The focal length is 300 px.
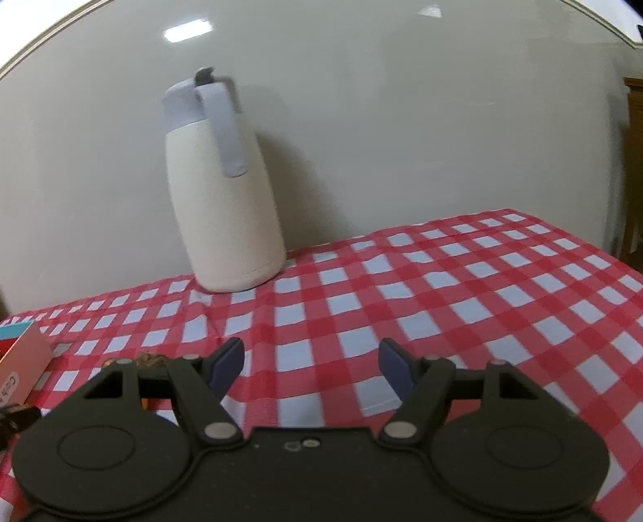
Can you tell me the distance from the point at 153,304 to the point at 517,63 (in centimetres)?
77.4

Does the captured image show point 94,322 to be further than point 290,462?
Yes

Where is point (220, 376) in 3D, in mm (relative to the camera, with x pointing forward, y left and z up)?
(103, 37, -43)

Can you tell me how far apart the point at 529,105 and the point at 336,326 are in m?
0.59

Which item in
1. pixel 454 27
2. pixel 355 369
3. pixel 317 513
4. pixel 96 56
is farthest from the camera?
pixel 454 27

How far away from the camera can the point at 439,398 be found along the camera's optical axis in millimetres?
68

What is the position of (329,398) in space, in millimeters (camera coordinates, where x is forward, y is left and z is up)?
(198, -6, -96)

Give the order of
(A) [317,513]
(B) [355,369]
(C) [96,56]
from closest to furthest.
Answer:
(A) [317,513] → (B) [355,369] → (C) [96,56]

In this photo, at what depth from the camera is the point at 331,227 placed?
1.618ft

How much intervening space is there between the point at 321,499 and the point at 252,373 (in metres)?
0.21

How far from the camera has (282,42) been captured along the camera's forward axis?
37.3cm

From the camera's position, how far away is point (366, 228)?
50.0cm

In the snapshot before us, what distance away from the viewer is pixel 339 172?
46.2 cm

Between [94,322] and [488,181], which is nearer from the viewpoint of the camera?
[94,322]

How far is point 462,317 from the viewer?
24.9cm

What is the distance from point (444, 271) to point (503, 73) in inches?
17.26

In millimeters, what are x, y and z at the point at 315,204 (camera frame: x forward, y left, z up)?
(475, 10, 90)

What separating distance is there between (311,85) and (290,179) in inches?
5.96

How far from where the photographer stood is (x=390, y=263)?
14.37 inches

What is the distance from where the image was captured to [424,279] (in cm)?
32.0

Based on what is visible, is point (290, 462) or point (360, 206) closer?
point (290, 462)

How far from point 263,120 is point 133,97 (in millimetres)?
225

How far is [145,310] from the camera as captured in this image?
1.173ft
